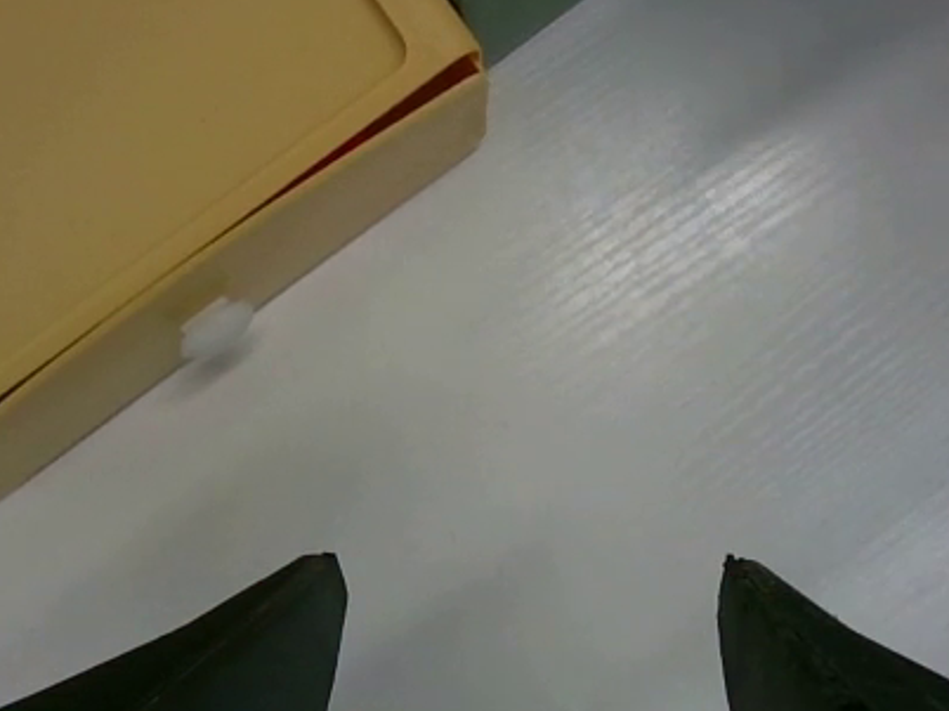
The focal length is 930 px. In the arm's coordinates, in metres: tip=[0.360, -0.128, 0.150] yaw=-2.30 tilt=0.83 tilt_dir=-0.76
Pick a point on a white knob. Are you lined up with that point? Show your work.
White knob: at (216, 331)
Where the gripper would land if it went straight down: (525, 503)
Offset right in the picture ≈ -0.079 m
Offset up in the picture ≈ 0.049 m
Picture right, in the arm's axes = (cos(yaw), sin(yaw)) = (cos(-2.30), sin(-2.30)) = (-0.666, -0.746)
Picture up, in the arm's axes = (-sin(yaw), cos(yaw)) = (0.746, -0.666)
Move = offset right × picture right + offset up × picture up = -0.079 × (-0.666, -0.746) + 0.049 × (0.746, -0.666) = (0.089, 0.026) m
New position = tip + move = (0.360, -0.128) + (0.089, 0.026) = (0.449, -0.102) m
Length of the move = √(0.089² + 0.026²) = 0.093 m
Lined up (within 0.02 m)? 0.093 ≥ 0.02, so no
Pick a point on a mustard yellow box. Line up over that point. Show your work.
Mustard yellow box: at (95, 119)
Where the gripper would land if it went straight down: (525, 503)
Offset right in the picture ≈ -0.094 m
Offset up in the picture ≈ 0.093 m
Picture right, in the arm's axes = (cos(yaw), sin(yaw)) = (cos(-2.30), sin(-2.30)) = (-0.666, -0.746)
Picture up, in the arm's axes = (-sin(yaw), cos(yaw)) = (0.746, -0.666)
Move = offset right × picture right + offset up × picture up = -0.094 × (-0.666, -0.746) + 0.093 × (0.746, -0.666) = (0.132, 0.008) m
New position = tip + move = (0.360, -0.128) + (0.132, 0.008) = (0.492, -0.120) m
Length of the move = √(0.132² + 0.008²) = 0.132 m
Lined up before moving (within 0.02 m)? 0.132 ≥ 0.02, so no
